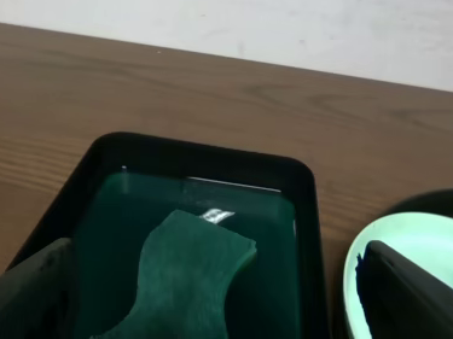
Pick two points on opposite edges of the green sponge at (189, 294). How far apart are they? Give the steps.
Actual size ~ 5.8 cm
Edge pixels: (137, 272), (223, 309)
Apparent size = sqrt((223 - 137)**2 + (309 - 272)**2) = 94 px
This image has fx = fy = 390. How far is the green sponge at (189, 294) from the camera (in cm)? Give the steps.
Depth = focal length * actual size / apparent size = 390 * 5.8 / 94 = 24.1 cm
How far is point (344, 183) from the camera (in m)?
0.385
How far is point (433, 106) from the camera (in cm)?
54.2
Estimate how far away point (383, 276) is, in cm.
8.0
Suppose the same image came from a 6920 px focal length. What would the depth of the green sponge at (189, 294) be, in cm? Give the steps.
Depth = focal length * actual size / apparent size = 6920 * 5.8 / 94 = 427.0 cm
